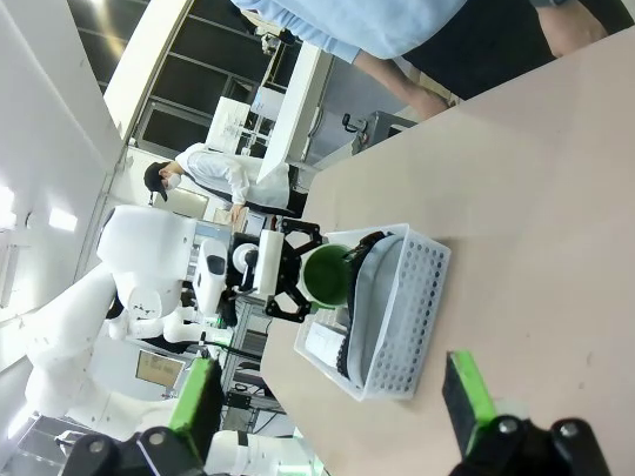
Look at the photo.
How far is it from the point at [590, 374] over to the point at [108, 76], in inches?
around 209 inches
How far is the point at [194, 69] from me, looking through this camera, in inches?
around 185 inches
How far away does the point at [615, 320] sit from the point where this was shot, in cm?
around 28 centimeters
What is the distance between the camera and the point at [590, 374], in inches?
around 11 inches
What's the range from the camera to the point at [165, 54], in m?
around 4.57 meters
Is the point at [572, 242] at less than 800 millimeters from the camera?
yes
